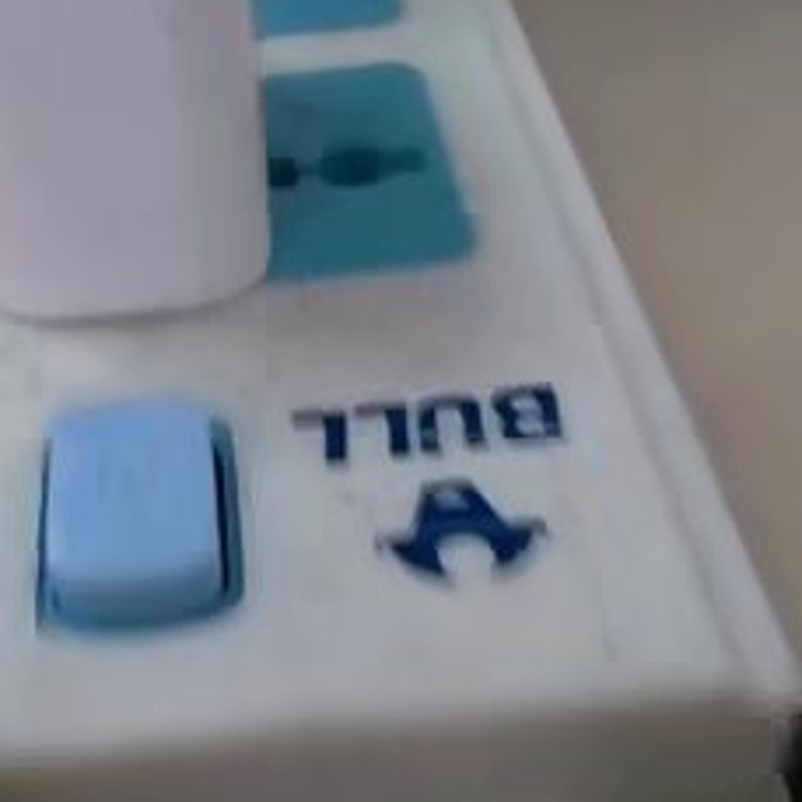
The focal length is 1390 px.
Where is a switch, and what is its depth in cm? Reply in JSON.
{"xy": [138, 502], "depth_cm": 8.7}
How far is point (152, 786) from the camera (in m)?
0.08
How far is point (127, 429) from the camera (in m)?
0.09
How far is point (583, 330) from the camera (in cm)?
10.0
